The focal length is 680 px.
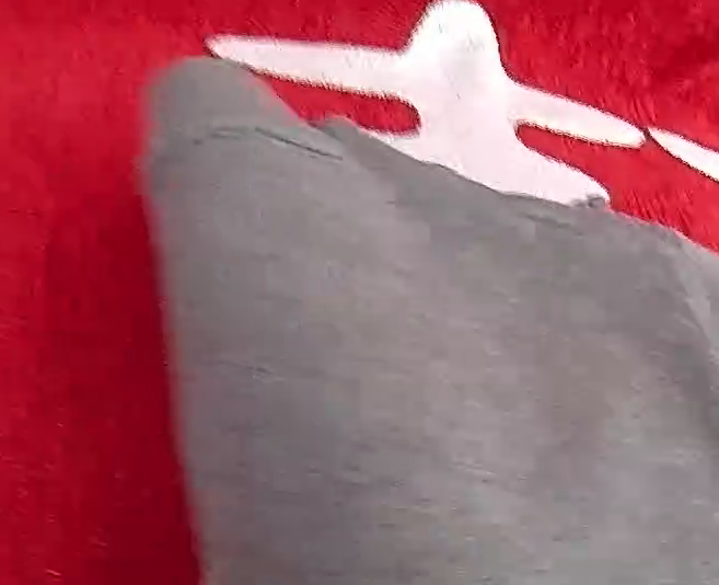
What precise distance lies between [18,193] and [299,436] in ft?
0.420

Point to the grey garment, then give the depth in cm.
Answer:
[490,436], 12.6 cm

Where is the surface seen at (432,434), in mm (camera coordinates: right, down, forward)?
(13, 25, 119)

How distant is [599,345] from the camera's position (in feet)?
0.514

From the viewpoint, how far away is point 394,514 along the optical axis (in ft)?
0.354

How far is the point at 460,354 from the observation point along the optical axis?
136 millimetres

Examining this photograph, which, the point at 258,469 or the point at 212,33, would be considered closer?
the point at 258,469

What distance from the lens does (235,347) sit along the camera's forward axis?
0.399ft

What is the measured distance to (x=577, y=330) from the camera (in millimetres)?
157

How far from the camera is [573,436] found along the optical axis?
0.449 feet

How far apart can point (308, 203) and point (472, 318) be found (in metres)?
0.042

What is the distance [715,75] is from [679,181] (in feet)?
0.245

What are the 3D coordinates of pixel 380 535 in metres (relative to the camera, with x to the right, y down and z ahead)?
(0.004, 0.039, 0.106)

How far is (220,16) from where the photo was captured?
0.242 m

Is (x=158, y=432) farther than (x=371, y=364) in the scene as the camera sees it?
Yes

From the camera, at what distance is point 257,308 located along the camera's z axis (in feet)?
0.409

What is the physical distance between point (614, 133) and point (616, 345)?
0.520 ft

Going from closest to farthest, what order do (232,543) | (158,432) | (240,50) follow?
1. (232,543)
2. (158,432)
3. (240,50)
